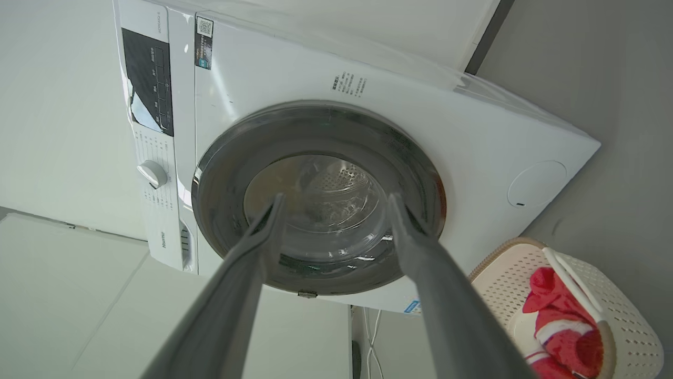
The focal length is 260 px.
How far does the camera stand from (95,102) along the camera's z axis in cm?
102.9

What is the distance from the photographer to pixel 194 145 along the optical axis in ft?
1.50

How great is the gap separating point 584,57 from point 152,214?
39.91 inches

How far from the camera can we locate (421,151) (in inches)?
16.06

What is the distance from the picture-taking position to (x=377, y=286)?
2.053 feet

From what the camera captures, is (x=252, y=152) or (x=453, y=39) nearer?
(x=252, y=152)

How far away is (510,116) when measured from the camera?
1.361ft

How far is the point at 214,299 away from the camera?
0.07 metres

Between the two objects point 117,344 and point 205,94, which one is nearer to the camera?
point 205,94

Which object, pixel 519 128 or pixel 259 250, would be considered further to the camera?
pixel 519 128

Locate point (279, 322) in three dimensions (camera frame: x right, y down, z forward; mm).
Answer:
(-278, 700, 1327)

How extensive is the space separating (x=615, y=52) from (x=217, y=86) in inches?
29.36

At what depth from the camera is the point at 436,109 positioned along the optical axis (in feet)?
1.34

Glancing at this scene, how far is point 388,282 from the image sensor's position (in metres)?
0.62

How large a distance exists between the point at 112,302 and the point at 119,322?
119 mm

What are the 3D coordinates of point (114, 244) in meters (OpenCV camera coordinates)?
(-1.229, 0.322, 1.417)

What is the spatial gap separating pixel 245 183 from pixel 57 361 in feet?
3.99
